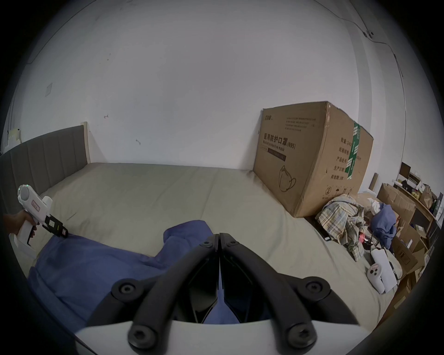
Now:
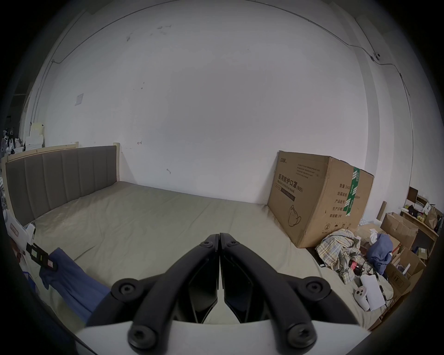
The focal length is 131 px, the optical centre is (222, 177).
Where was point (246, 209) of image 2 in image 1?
[229, 175]
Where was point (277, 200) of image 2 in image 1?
[263, 162]
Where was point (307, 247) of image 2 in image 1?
[306, 216]
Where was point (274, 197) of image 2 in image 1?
[260, 160]
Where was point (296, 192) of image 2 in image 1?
[287, 150]
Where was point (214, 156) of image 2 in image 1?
[187, 118]
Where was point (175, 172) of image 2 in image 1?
[146, 142]
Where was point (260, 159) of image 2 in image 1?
[241, 119]
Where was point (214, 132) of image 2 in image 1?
[186, 91]
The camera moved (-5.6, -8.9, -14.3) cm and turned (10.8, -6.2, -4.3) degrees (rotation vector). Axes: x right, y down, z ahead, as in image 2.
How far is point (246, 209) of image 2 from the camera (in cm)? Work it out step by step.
Match in image 1: (229, 175)
Lens distortion: small
With the camera's turn undone = (229, 175) rotated by (-10.8, 6.2, 4.3) degrees = (243, 201)
Parallax in y = 201 - 209 = -8 px, too small to triangulate
Estimated depth ≈ 99.3 cm
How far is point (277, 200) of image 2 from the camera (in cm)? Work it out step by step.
Match in image 1: (263, 162)
Lens distortion: small
With the camera's turn undone = (263, 162) rotated by (-10.8, 6.2, 4.3) degrees = (279, 190)
Parallax in y = 190 - 200 = -10 px
Pixels from centre = 190 - 177 = 13 px
Depth = (focal length · move down - pixels from centre · move ahead) / parallax = (131 · (-8.9) - 13 · (-14.3)) / (-10) = (-1165.9 - (-185.9)) / (-10) = -980 / (-10) = 98.0 cm
